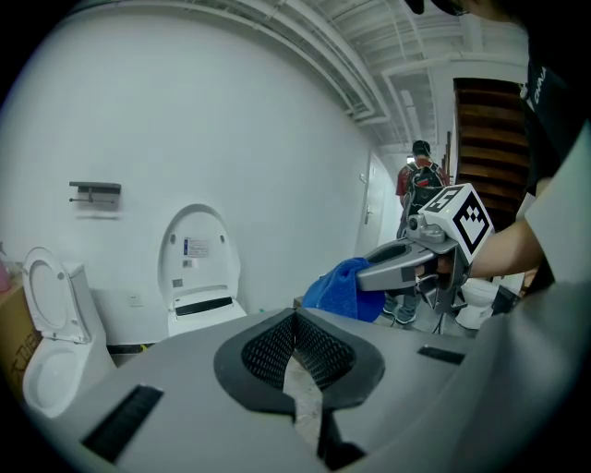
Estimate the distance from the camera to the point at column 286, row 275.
127.7 cm.
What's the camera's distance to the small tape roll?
I can't find the small tape roll in this picture.
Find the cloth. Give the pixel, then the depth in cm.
column 345, row 287, 15.4 cm
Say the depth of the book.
I'd need a view that shows the book, and this one doesn't.
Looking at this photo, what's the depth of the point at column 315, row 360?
7.7 cm.
